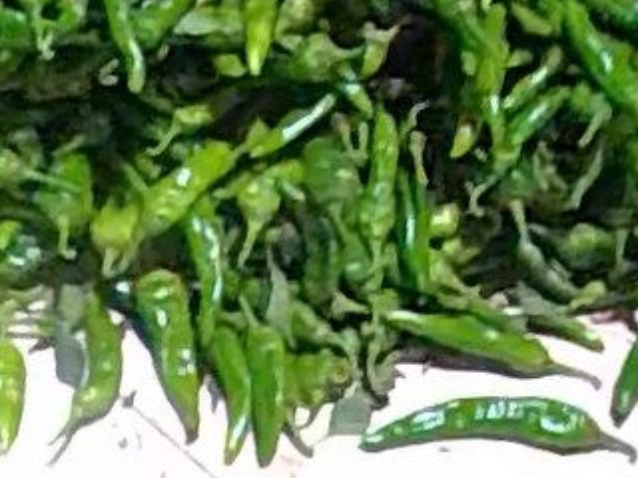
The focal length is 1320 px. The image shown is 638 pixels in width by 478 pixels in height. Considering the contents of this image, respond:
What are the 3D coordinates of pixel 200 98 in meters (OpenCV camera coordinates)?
(-0.085, -0.101, 0.937)

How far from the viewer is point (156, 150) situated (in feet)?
3.063

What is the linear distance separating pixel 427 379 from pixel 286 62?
236 millimetres

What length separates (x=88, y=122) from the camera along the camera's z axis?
95.1 cm

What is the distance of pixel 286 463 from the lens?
852 millimetres

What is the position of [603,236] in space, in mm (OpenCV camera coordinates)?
(196, -2, 925)

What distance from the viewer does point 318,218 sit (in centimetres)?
87.3

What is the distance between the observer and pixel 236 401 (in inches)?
35.83

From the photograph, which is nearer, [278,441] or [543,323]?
[278,441]

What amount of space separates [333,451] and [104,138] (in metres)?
0.288

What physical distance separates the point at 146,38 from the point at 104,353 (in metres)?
0.218

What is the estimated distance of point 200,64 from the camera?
2.917ft

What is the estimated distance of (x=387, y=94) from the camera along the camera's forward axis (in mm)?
904

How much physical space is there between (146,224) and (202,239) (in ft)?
0.143

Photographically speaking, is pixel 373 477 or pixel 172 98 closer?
pixel 373 477

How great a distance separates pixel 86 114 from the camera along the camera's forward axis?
0.942 m

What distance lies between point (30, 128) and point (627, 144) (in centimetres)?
42.0

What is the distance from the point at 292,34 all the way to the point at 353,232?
0.449 feet

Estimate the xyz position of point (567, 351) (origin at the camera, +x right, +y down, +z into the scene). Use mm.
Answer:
(172, 78, 926)

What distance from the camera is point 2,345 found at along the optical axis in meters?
0.909

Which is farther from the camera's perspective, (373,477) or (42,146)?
(42,146)
